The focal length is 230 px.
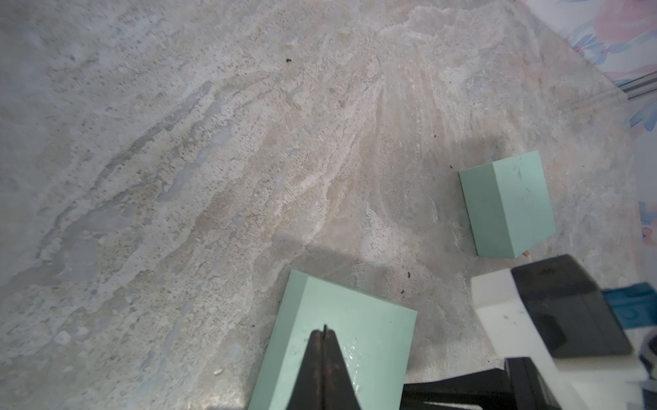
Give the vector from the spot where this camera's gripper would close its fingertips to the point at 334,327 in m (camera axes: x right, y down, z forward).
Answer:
(0.007, 0.019, 0.047)

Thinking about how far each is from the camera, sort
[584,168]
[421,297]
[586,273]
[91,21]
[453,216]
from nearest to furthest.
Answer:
1. [586,273]
2. [91,21]
3. [421,297]
4. [453,216]
5. [584,168]

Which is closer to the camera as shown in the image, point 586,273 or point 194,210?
point 586,273

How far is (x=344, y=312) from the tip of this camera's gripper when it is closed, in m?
0.054

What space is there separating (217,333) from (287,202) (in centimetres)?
9.3

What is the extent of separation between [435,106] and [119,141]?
27.9 centimetres

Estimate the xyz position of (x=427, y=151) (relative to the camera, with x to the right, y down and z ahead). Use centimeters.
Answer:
(11.0, -5.6, 24.1)

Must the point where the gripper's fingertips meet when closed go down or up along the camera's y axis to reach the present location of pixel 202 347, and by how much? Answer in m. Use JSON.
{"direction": "down", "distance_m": 0.031}

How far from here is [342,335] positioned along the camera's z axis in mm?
144

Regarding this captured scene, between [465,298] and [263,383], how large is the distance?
0.213 m

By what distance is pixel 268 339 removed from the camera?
0.524 feet

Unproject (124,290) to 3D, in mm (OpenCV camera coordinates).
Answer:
(-114, 44, 131)

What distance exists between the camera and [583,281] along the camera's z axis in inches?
3.70

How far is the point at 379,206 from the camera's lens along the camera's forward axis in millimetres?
209

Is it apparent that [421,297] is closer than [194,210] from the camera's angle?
No

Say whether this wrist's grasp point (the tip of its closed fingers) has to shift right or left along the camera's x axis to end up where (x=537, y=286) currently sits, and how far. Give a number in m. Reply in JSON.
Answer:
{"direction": "right", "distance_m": 0.095}

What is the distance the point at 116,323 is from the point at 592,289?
0.227 metres

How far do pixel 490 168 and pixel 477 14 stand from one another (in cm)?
21.9

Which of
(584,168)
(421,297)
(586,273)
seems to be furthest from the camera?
(584,168)

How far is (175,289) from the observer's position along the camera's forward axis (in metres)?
0.141

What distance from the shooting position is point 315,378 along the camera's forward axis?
6.8 cm

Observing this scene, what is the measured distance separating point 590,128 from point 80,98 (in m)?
0.691

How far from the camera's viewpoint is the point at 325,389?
2.54 inches

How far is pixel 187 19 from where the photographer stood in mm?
159

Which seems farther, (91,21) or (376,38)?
(376,38)

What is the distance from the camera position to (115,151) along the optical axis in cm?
13.6

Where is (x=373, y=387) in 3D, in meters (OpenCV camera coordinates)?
(0.033, 0.108, 0.149)
